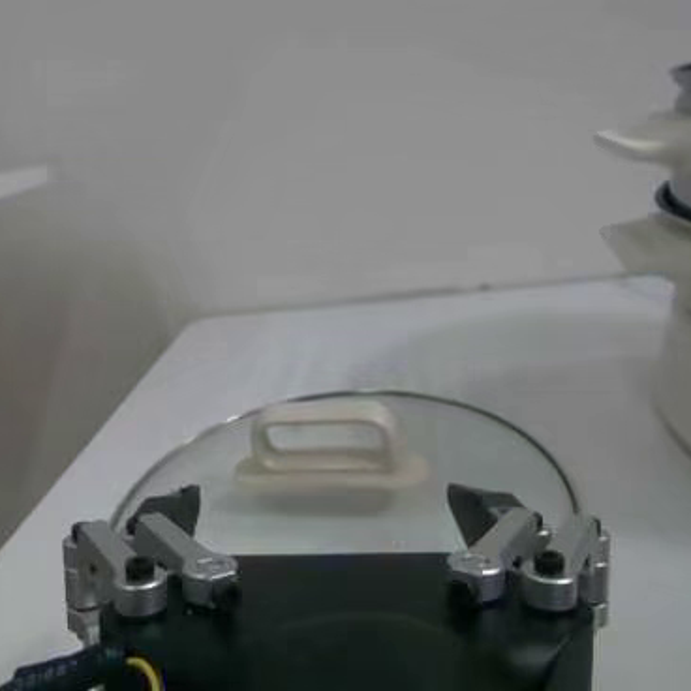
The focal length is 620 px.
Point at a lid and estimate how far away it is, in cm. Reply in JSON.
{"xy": [322, 474], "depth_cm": 36.7}
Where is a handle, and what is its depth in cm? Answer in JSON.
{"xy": [686, 143], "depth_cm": 29.3}
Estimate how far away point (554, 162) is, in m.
0.640
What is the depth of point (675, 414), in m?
0.380
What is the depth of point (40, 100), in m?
0.699
